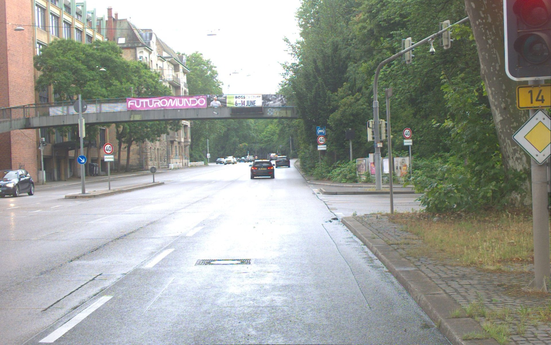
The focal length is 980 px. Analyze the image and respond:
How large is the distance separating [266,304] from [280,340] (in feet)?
6.79

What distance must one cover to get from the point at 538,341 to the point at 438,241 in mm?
8050

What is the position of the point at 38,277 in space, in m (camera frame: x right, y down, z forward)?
(-3.14, 1.43, 13.11)

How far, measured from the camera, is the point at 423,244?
15.6 m

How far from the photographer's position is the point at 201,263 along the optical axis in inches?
575

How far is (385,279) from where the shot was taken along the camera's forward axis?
40.8 feet

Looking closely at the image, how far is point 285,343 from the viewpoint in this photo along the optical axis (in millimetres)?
8106

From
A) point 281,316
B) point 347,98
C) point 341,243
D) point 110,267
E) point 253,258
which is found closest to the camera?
point 281,316

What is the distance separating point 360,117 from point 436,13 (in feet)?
29.6

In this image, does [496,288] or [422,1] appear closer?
[496,288]

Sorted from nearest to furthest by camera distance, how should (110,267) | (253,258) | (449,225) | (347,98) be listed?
1. (110,267)
2. (253,258)
3. (449,225)
4. (347,98)

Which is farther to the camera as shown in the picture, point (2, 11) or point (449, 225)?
point (2, 11)

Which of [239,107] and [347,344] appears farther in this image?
[239,107]

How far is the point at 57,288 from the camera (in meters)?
11.9

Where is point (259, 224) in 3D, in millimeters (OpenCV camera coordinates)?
(-327, 1315, 23469)

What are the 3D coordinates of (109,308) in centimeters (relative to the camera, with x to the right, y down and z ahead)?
(-170, 144, 1019)

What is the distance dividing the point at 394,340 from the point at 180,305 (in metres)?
2.98

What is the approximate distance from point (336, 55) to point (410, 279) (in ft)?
178

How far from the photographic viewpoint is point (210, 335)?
866 cm

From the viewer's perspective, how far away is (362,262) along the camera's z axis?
568 inches

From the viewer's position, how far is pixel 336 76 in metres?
64.1

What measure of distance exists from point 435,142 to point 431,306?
49.7m

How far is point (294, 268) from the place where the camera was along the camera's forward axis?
13.8 metres
